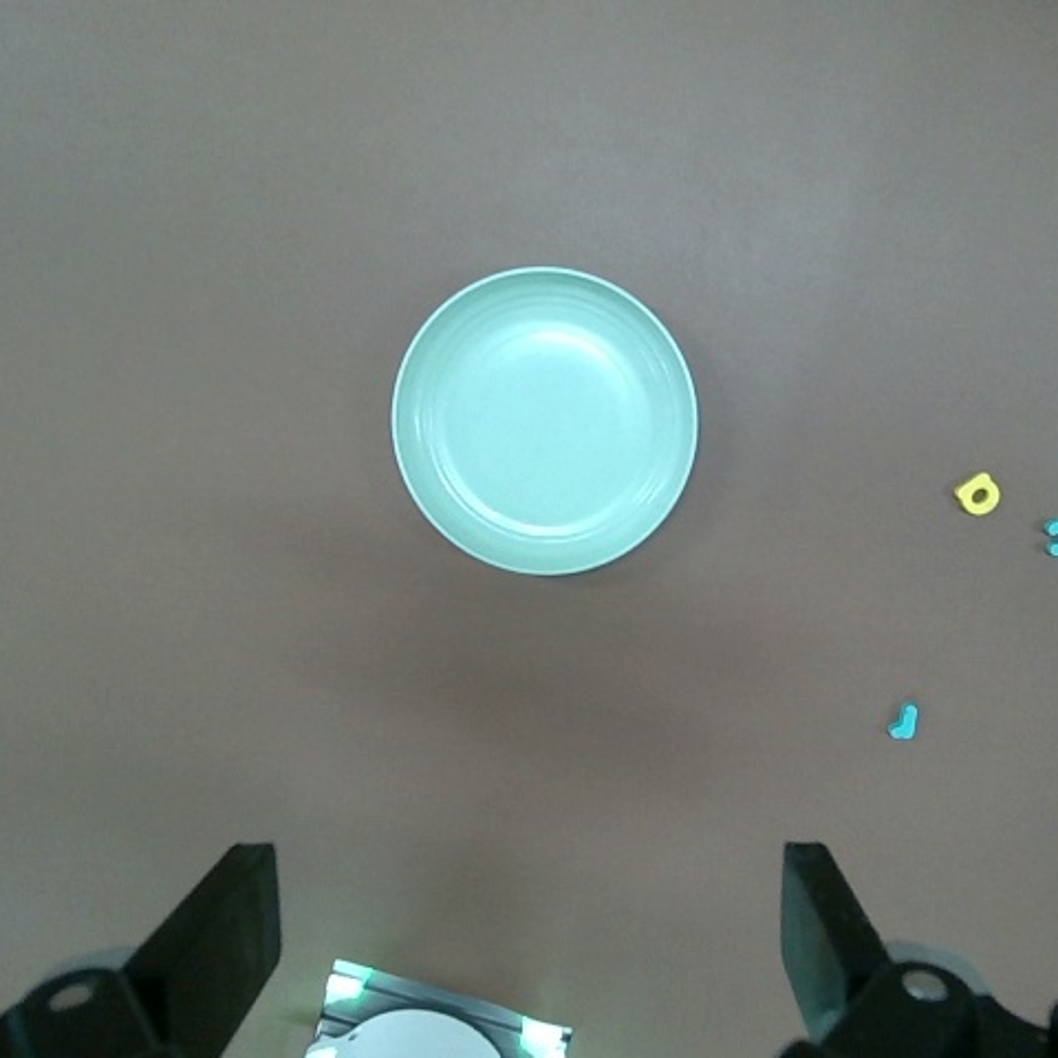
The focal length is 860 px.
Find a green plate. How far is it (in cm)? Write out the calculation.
Position in the image: (543, 395)
Endpoints: (545, 267), (545, 574)
Apparent size = 574 − 267 = 307 px
Real size ≈ 19.7 cm
Distance from the camera = focal length × real size ÷ apparent size = 860 × 19.7 ÷ 307 = 55.2 cm
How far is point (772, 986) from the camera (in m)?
0.659
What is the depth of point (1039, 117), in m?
0.526
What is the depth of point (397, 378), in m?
0.544
